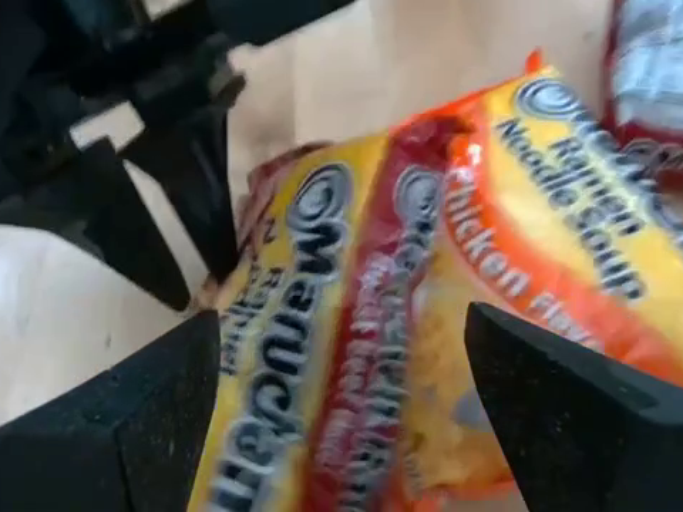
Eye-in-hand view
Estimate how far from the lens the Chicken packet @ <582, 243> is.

From where the picture was taken, the Chicken packet @ <582, 243> is about 13.4 centimeters away.

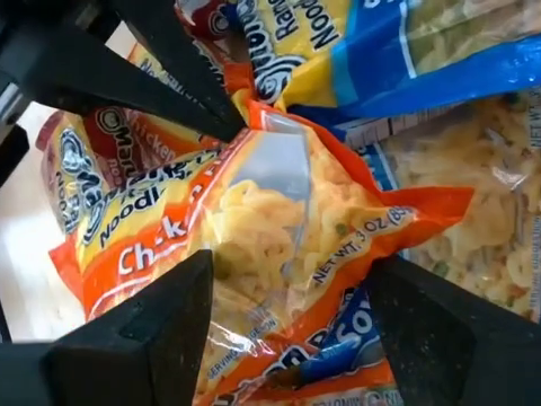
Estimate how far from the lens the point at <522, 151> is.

From where the picture was taken, the point at <522, 151> is about 12.0 centimeters away.

